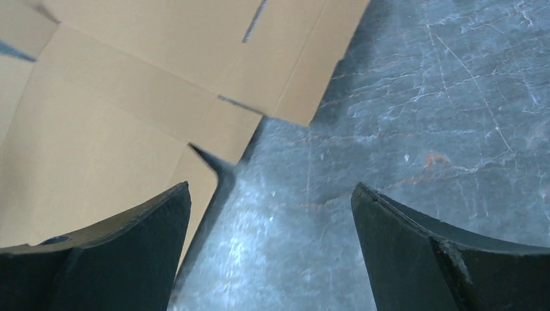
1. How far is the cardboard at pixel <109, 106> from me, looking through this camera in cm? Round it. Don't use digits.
Thirty-three centimetres
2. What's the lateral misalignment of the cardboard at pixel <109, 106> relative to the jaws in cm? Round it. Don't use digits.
Left nineteen centimetres
